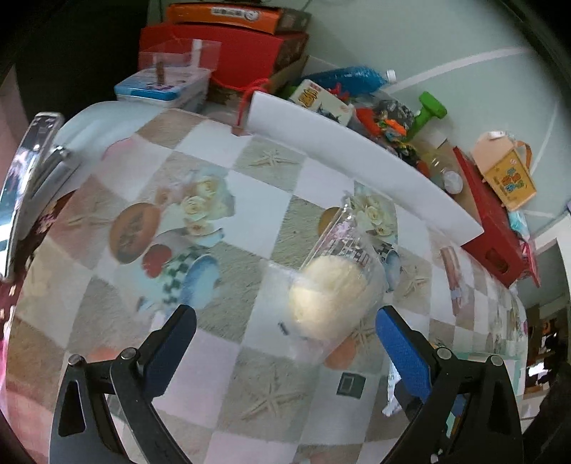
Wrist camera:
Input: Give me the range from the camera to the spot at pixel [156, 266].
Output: 138 millimetres.
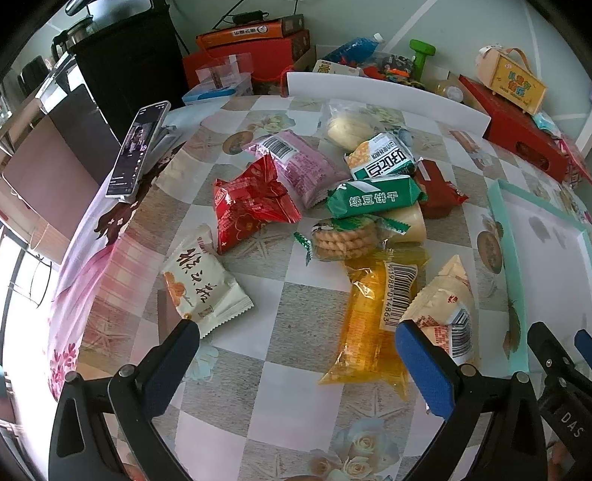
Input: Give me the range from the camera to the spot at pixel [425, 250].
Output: 194 millimetres.
